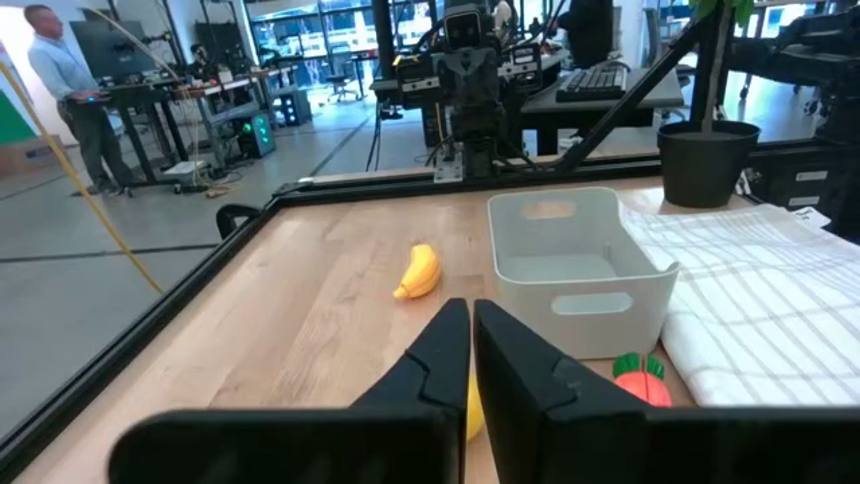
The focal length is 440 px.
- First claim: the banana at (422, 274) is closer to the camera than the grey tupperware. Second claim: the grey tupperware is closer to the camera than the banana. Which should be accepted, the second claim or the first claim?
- the second claim
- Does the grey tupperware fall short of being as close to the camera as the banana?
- no
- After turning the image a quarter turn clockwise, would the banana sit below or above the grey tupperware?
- above
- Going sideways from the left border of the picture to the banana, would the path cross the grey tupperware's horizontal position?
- no
